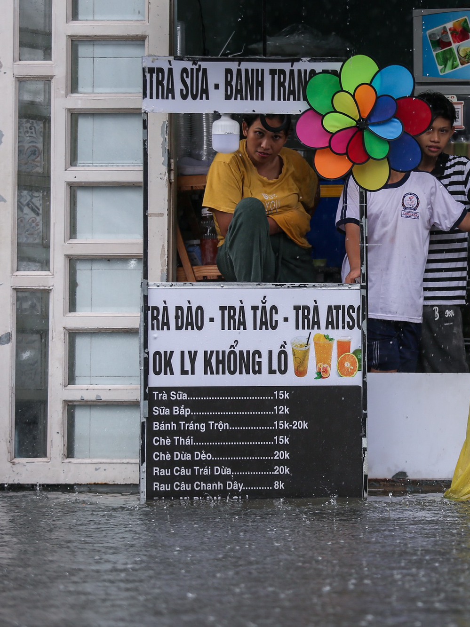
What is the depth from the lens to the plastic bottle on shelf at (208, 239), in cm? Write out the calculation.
Edges: (207, 207), (206, 265)
Actual span across the line of sight ~ 33.0 cm
Apparent span = sqrt((207 - 206)**2 + (265 - 207)**2) = 58 px
Focal length ~ 2450 px
Depth = focal length * actual span / apparent span = 2450 * 33.0 / 58 = 1394.0 cm
